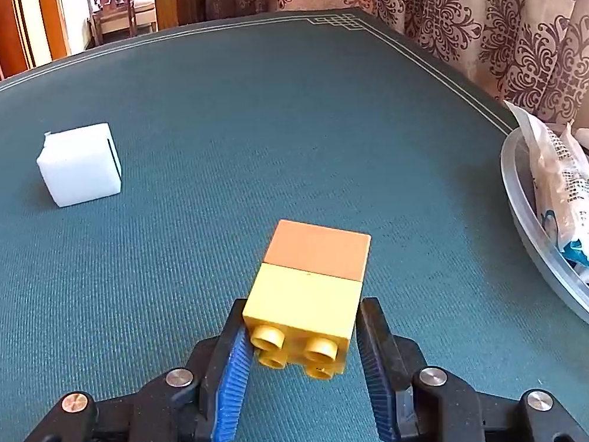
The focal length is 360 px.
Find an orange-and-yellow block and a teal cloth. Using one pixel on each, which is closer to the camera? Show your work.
Orange-and-yellow block: at (305, 293), depth ≈ 10.4 cm
Teal cloth: at (210, 163), depth ≈ 25.9 cm
Compare the depths: 10.4 < 25.9
Closer: orange-and-yellow block
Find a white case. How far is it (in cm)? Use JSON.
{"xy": [79, 166], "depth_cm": 20.3}
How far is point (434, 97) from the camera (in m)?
0.352
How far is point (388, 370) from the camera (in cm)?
8.0
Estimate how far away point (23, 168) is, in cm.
24.4
